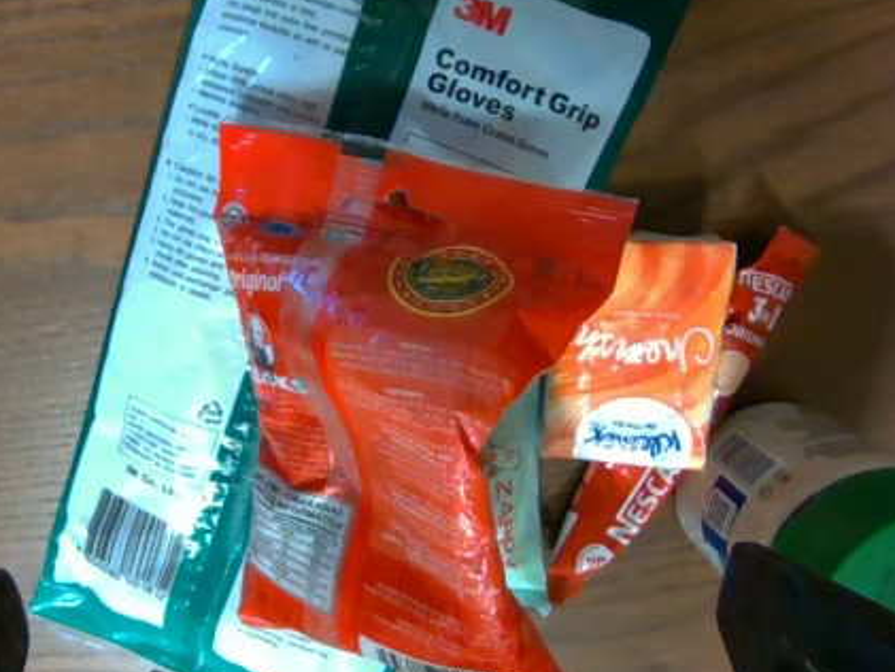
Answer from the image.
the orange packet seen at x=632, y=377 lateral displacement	9 centimetres to the right
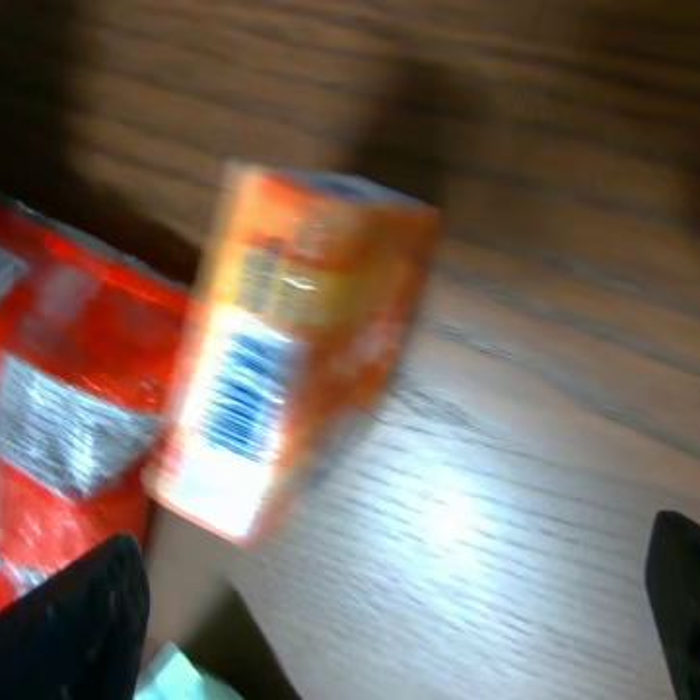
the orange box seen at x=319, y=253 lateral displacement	1 centimetre to the left
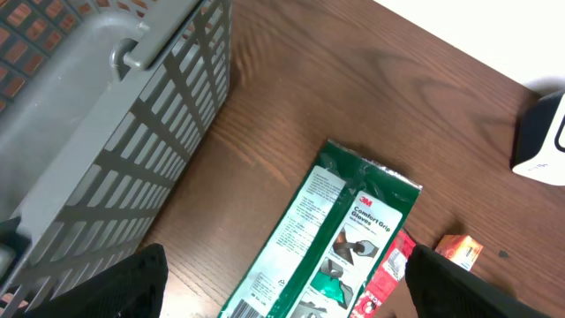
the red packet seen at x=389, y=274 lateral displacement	13 centimetres to the right
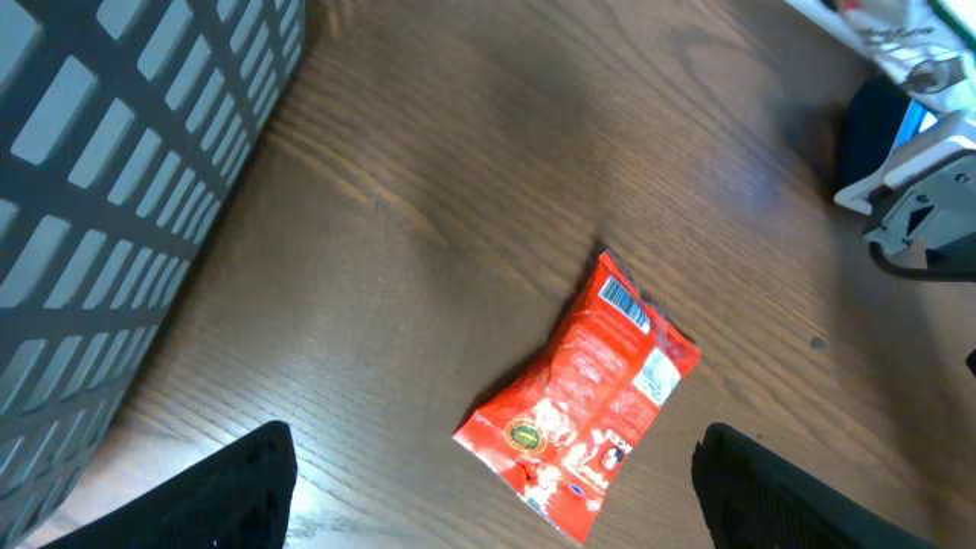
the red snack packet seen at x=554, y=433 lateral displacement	4 centimetres to the right
